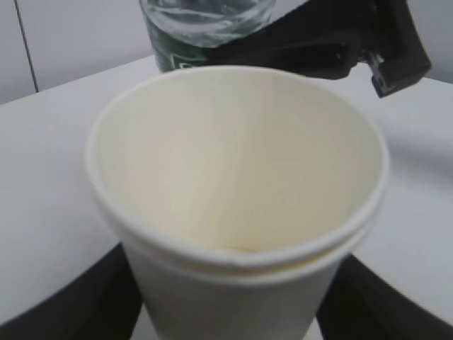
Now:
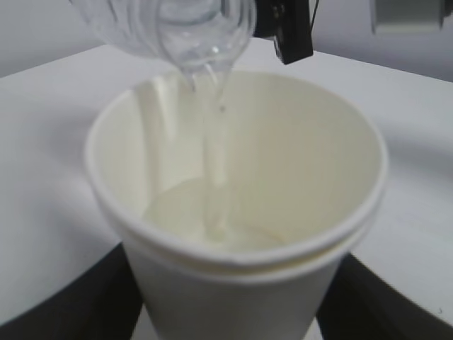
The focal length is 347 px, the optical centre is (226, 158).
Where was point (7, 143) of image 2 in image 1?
[66, 148]
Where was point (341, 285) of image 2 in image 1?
on the gripper
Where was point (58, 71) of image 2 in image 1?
[110, 81]
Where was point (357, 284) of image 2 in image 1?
on the gripper
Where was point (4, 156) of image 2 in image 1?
[64, 160]
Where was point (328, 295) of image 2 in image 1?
on the gripper
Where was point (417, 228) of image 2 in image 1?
out of view
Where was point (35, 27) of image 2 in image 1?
[90, 38]
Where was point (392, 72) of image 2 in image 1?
[442, 85]
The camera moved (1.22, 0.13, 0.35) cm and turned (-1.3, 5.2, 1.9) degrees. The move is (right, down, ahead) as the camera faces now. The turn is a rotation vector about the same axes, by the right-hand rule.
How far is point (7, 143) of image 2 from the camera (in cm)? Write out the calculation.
Same point in image 1: (66, 148)
Lens distortion: small
Corrected for the turn = (66, 148) rotated by (1.3, -5.2, -1.9) degrees = (25, 146)
Shift in x = 25 - 7 = 18 px
Pixels from centre = 25 - 226 = -201 px
Depth = (focal length × move right - pixels from centre × move ahead) / shift = (347 × 1.22 - (-201) × 0.35) / 18 = (423.34 - (-70.35)) / 18 = 493.69 / 18 = 27.4 cm
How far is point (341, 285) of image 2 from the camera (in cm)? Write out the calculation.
Same point in image 1: it moves with the camera, so can't triangulate
Depth ≈ 9.4 cm
